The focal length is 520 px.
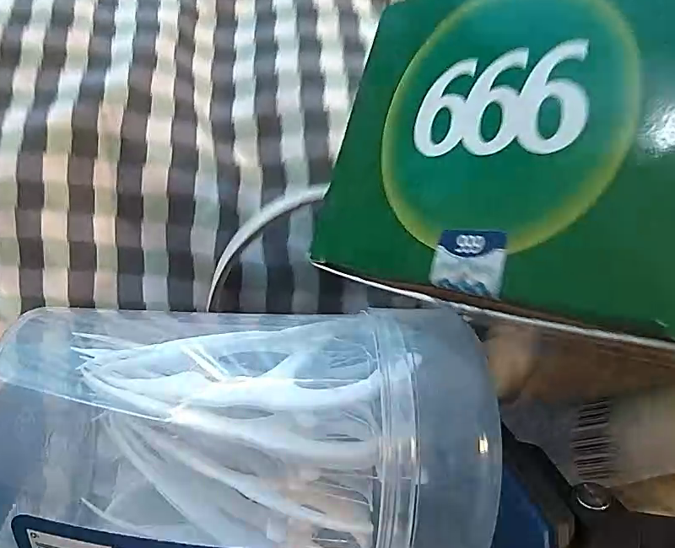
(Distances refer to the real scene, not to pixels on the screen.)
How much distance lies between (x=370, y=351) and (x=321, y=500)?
1.06 inches

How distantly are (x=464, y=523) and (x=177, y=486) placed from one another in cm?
4.6

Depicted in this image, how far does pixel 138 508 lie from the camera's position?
2.67 inches

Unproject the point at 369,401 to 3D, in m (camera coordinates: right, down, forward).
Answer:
(0.005, 0.020, 0.082)

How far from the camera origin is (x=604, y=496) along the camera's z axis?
0.256ft

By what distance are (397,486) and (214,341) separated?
3.9cm

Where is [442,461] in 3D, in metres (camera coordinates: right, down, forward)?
(0.018, 0.030, 0.078)

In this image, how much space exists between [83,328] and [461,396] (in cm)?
6.7

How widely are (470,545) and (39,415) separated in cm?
7.4

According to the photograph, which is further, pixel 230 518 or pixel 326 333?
pixel 326 333

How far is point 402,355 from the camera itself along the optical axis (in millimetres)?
89

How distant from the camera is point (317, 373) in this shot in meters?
0.085

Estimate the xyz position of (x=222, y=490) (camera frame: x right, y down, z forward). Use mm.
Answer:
(-16, 32, 71)

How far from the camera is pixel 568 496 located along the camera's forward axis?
0.256ft

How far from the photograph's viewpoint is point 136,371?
80mm

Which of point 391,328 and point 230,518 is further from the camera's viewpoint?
point 391,328

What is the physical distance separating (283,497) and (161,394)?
0.025 metres

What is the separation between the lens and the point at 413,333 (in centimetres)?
9.3

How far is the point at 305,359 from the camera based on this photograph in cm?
8.6

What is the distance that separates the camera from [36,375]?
2.98 inches

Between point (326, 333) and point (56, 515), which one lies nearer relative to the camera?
point (56, 515)
